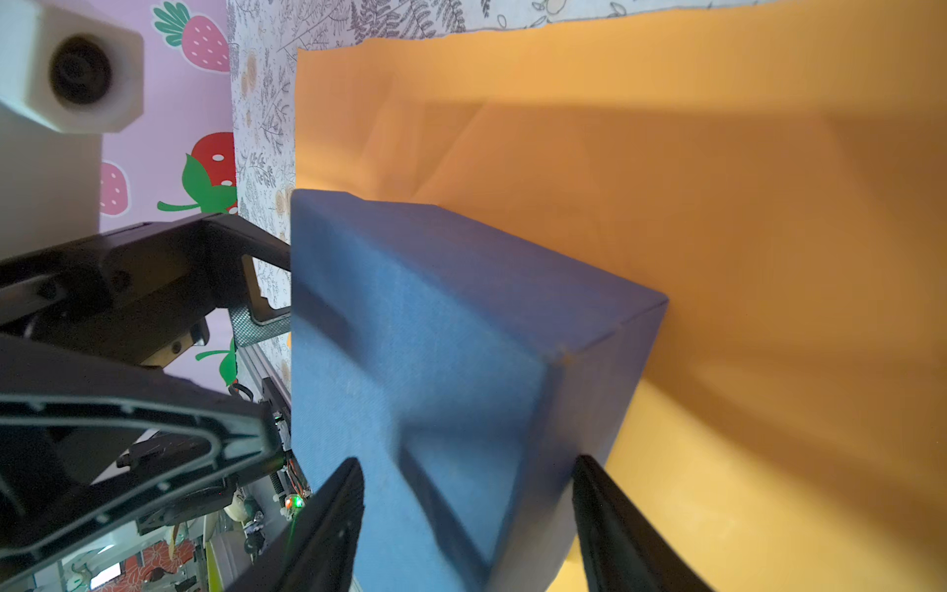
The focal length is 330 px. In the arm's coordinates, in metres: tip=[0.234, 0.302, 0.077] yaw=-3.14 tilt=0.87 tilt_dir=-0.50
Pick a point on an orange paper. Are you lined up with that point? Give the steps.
Orange paper: at (718, 153)
Spot straight below the gripper: (464, 478)
Error right in the picture ≈ 0.045 m
Error up in the picture ≈ 0.086 m
Picture right, in the arm's axes = (cos(yaw), sin(yaw)) = (cos(-3.14), sin(-3.14)) = (-1.000, -0.002)
Picture up, in the arm's axes = (-sin(yaw), cos(yaw)) = (0.002, -1.000)
Move = error right · picture right + error up · picture up = 0.045 · (-1.000, -0.002) + 0.086 · (0.002, -1.000) = (-0.045, -0.086) m
Target = tip + move = (0.234, 0.302) + (-0.045, -0.086) = (0.189, 0.216) m
Distance to move = √((-0.045)² + (-0.086)²) = 0.097 m
Lined up (within 0.02 m)? 0.097 ≥ 0.02, so no
